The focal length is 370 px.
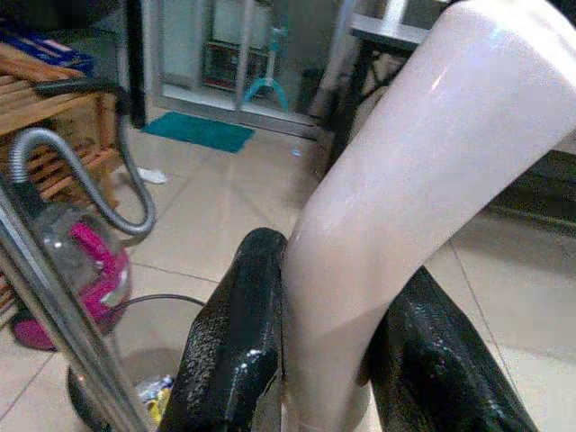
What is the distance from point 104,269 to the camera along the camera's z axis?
29.93 inches

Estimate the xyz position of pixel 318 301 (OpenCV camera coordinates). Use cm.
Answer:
(0.5, 1.6, 6.5)

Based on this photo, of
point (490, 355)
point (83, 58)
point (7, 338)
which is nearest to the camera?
point (490, 355)

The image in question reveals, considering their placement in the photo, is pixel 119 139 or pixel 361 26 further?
pixel 119 139

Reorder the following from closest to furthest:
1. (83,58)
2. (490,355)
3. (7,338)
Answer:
(490,355)
(7,338)
(83,58)

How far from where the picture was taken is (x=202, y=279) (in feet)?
3.138

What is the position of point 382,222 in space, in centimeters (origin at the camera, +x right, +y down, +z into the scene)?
(1.5, 0.2, 5.9)

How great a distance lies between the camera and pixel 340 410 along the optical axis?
0.076 m

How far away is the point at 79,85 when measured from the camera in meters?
0.833

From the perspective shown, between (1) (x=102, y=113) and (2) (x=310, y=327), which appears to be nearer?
(2) (x=310, y=327)

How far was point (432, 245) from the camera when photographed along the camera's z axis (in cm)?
6.0

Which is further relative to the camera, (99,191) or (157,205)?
(157,205)

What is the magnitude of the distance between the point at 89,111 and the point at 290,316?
3.808 feet

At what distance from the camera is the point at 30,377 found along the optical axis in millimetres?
730

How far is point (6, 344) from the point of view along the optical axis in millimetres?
774

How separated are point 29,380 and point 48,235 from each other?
300 millimetres

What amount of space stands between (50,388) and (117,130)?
67.8cm

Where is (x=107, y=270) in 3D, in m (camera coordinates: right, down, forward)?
(-0.380, 0.121, 0.764)

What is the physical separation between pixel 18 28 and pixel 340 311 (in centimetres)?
135.0

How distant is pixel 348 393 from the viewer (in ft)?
0.241

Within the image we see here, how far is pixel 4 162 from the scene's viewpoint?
2.420 ft

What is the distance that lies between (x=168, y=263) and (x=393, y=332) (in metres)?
0.996
